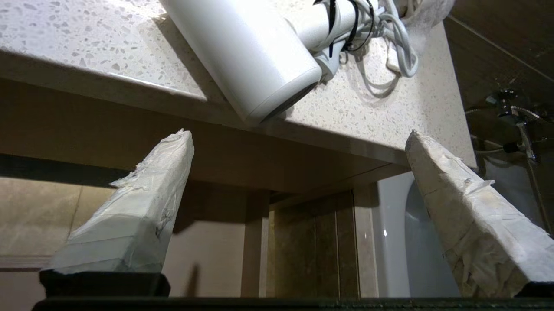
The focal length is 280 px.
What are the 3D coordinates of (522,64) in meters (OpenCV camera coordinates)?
(0.518, -0.192, 0.585)

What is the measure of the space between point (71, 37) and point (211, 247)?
2.189ft

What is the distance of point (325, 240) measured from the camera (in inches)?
25.54

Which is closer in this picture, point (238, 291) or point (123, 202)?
point (123, 202)

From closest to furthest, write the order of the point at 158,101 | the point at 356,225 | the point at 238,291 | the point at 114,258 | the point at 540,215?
1. the point at 114,258
2. the point at 158,101
3. the point at 356,225
4. the point at 238,291
5. the point at 540,215

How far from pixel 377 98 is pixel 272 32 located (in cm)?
17.9

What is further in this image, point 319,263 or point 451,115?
point 319,263

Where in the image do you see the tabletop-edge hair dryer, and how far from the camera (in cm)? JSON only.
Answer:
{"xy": [247, 56], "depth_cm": 18.0}

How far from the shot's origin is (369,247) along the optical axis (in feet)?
1.854

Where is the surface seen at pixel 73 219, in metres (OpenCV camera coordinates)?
(-0.624, 0.197, 0.855)

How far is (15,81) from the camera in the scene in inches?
8.07

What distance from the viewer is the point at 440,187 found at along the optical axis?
97 millimetres

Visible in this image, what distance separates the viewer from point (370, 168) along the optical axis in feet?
1.433

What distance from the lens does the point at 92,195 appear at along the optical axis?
0.891 m

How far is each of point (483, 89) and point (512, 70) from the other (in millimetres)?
80

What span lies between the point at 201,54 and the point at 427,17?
1.033 feet

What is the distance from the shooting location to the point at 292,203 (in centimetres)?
76.9

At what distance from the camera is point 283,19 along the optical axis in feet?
0.641
